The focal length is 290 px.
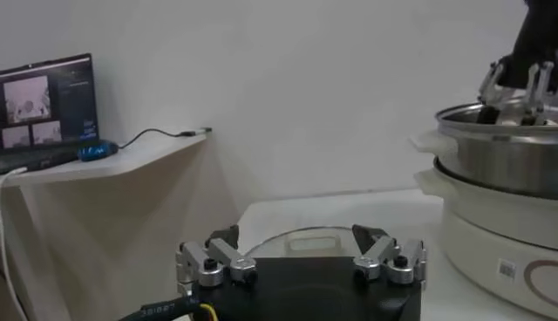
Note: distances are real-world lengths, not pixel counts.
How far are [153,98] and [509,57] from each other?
777 millimetres

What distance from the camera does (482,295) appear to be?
14.24 inches

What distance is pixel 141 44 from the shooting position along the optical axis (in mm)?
764

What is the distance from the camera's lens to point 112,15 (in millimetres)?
759

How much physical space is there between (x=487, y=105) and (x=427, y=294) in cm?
26.8

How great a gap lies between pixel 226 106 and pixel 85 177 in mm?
376

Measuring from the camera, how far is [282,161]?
770mm

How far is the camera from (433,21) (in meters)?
0.634

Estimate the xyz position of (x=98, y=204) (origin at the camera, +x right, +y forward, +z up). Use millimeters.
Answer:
(-580, 901, -131)

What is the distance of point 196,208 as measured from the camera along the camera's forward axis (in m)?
0.846

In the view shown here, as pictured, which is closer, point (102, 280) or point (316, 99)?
point (316, 99)

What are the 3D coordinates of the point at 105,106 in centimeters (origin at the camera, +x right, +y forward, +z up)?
(-51.3, 82.4, 16.3)

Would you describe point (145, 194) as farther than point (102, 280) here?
No

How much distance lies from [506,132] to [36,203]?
4.085ft

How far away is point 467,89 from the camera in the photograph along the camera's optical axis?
2.144 ft

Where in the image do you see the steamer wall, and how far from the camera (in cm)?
[501,148], 29.9 cm

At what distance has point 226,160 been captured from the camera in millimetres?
795

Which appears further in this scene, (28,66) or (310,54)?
(28,66)
